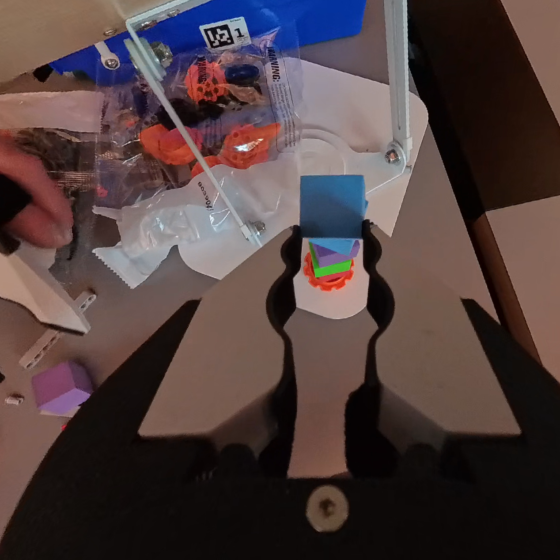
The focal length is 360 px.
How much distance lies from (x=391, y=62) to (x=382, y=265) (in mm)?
194

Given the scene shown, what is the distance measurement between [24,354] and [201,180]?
0.630 feet

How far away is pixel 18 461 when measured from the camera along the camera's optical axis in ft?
0.986

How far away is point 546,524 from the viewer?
0.156 ft

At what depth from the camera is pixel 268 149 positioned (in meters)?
0.301

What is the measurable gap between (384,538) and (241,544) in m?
0.019

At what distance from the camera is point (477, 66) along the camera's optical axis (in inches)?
12.22

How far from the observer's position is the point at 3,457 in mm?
303

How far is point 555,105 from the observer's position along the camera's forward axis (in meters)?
0.289

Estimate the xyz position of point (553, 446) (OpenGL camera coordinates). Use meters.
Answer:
(0.047, -0.028, -0.056)

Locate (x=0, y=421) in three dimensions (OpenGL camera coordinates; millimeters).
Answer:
(-204, -104, -310)

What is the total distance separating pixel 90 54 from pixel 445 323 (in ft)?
1.257

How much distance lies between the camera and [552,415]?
0.060 m

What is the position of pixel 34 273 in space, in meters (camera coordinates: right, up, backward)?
(-0.135, 0.006, -0.225)

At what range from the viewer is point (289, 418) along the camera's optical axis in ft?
0.875

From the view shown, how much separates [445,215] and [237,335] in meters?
0.261

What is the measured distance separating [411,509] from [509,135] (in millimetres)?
350

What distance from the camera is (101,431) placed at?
0.069 meters
